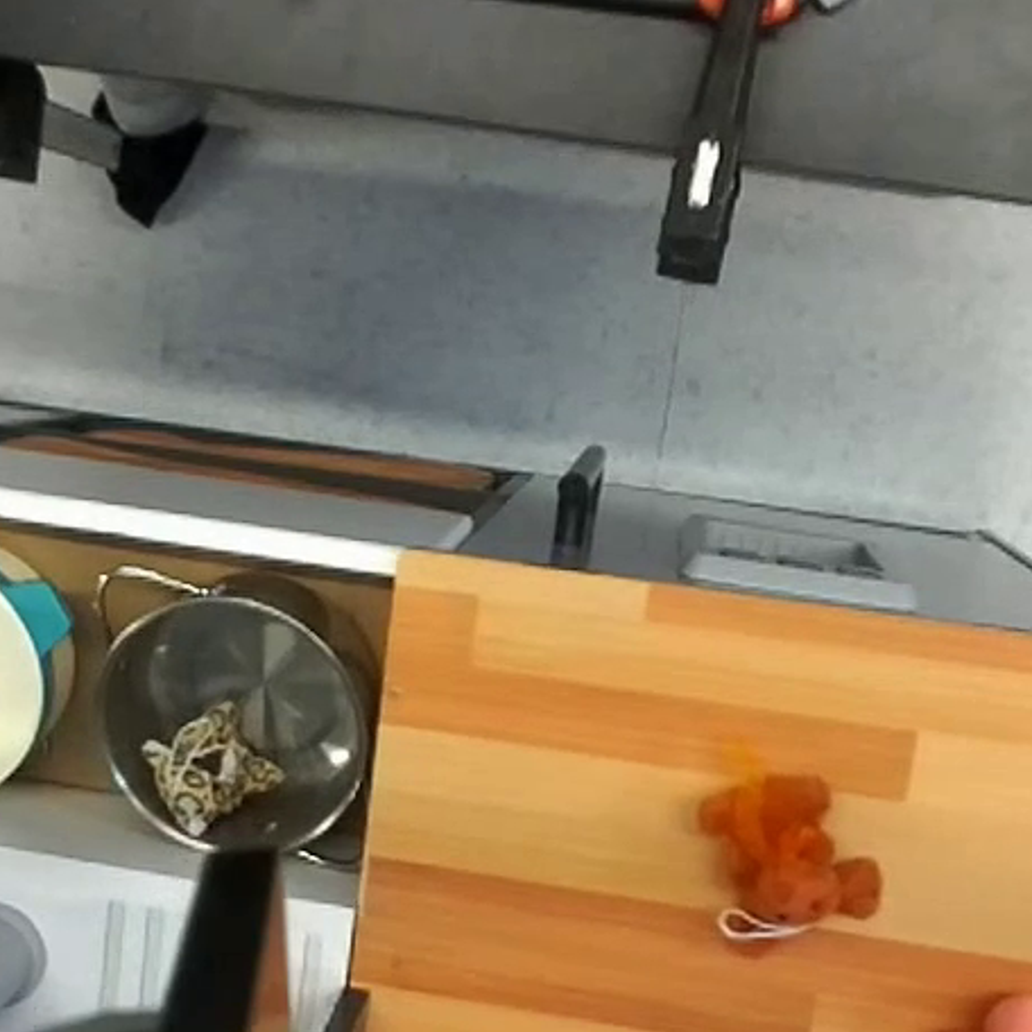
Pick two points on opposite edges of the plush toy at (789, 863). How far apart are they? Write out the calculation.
True span ≈ 6.7 cm
Edge pixels: (764, 776), (809, 930)
Span in the image = sqrt((809 - 764)^2 + (930 - 776)^2) = 160 px
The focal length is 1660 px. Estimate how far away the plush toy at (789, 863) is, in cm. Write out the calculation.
Depth = focal length * true span / span in the image = 1660 * 6.7 / 160 = 69.5 cm
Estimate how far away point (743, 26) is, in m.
0.538
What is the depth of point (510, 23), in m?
0.568
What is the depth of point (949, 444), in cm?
118.5
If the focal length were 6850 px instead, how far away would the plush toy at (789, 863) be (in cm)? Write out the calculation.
Depth = focal length * true span / span in the image = 6850 * 6.7 / 160 = 286.8 cm
